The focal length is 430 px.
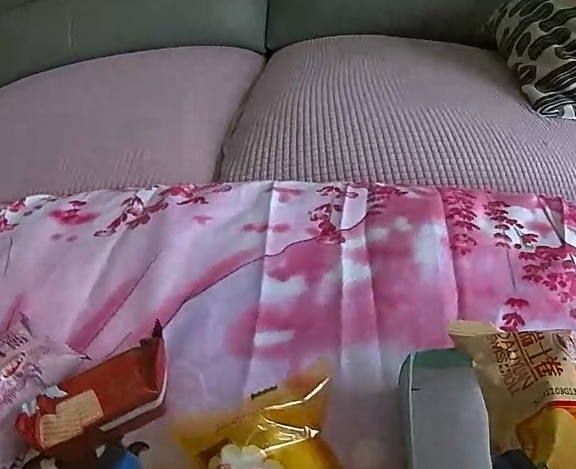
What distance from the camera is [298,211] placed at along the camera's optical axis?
0.307 metres

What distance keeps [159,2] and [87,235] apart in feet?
2.290

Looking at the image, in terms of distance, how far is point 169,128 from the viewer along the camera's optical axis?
1.581 ft

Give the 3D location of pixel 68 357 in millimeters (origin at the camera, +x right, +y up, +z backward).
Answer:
(-109, -55, -185)

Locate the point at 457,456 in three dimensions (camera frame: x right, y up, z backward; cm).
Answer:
(7.5, -9.4, -15.8)

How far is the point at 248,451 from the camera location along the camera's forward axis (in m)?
0.130

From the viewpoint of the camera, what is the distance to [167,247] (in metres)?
0.273

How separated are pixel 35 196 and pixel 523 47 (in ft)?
1.988

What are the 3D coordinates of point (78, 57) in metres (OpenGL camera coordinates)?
(-0.443, 0.402, -0.792)

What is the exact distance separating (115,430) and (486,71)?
24.27 inches

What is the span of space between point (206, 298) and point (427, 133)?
0.280 m

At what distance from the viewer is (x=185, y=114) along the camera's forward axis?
1.702 ft

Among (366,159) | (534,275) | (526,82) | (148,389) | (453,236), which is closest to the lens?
(148,389)

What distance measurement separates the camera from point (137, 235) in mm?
287

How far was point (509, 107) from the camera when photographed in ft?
1.458

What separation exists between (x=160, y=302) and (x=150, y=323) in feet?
0.051

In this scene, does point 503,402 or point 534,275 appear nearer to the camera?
point 503,402

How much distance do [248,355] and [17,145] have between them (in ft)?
1.588

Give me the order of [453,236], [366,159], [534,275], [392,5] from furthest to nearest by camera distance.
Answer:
1. [392,5]
2. [366,159]
3. [453,236]
4. [534,275]

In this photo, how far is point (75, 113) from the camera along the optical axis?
1.776 ft

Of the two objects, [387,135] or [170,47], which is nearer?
[387,135]

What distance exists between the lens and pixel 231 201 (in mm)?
318

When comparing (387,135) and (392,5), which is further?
(392,5)
